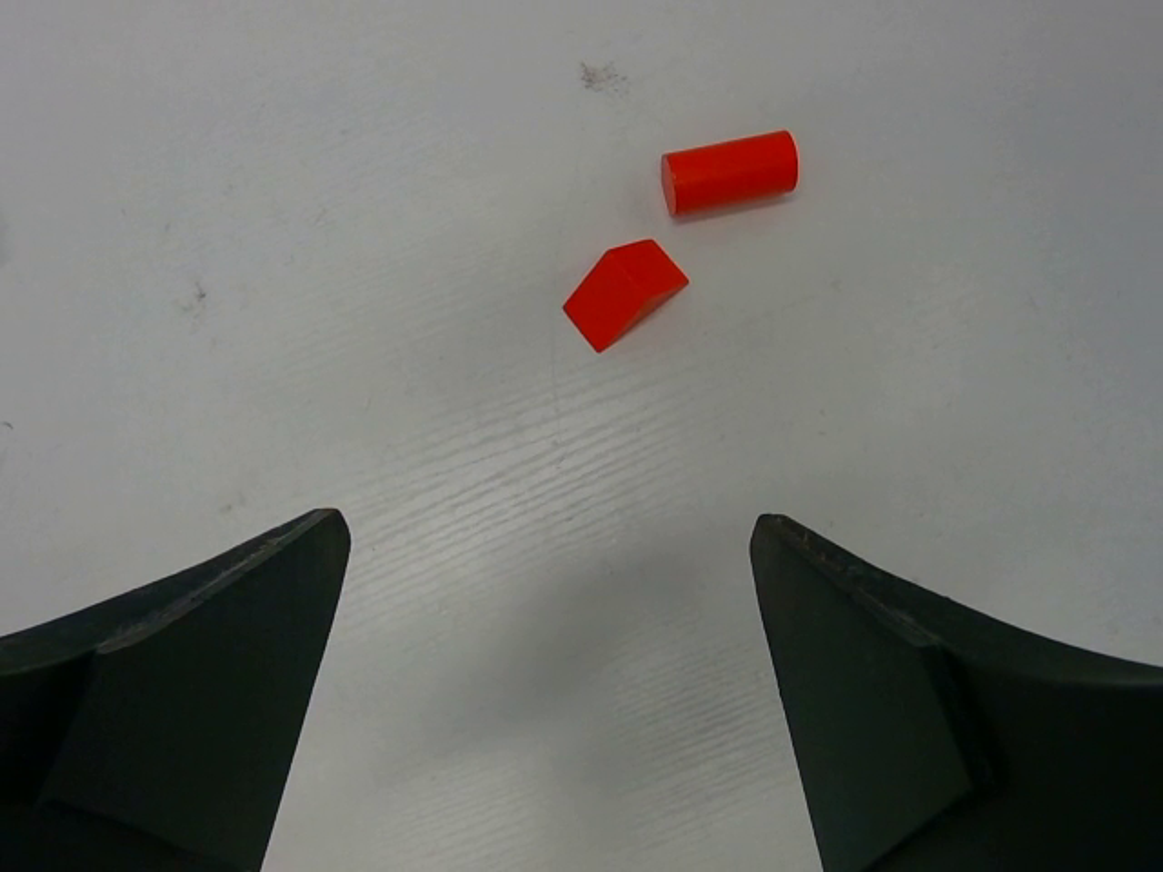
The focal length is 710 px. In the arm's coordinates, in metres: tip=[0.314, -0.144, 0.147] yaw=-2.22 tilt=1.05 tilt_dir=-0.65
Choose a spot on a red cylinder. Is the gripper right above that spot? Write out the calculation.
Red cylinder: at (729, 173)
Going straight down, the gripper lands at: (563, 546)
Error right in the picture ≈ 0.065 m
Error up in the picture ≈ 0.142 m
Picture right, in the arm's axes = (cos(yaw), sin(yaw)) = (cos(-2.22), sin(-2.22)) = (-0.605, -0.797)
Picture up, in the arm's axes = (-sin(yaw), cos(yaw)) = (0.797, -0.605)
Move = error right × picture right + error up × picture up = 0.065 × (-0.605, -0.797) + 0.142 × (0.797, -0.605) = (0.074, -0.138) m
Target = tip + move = (0.314, -0.144) + (0.074, -0.138) = (0.388, -0.282) m
Length of the move = √(0.074² + (-0.138)²) = 0.157 m
Lined up (within 0.02 m)? 0.157 ≥ 0.02, so no
